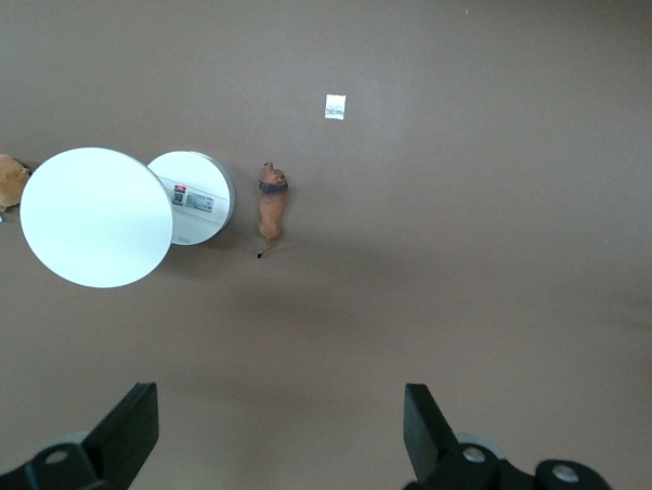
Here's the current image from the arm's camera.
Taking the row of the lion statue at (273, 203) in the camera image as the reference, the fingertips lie below it.
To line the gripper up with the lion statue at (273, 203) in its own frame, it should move 3.2 centimeters to the left and 7.0 centimeters up.
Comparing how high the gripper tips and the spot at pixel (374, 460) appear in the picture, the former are higher.
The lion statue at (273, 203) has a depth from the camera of 49.8 centimeters.
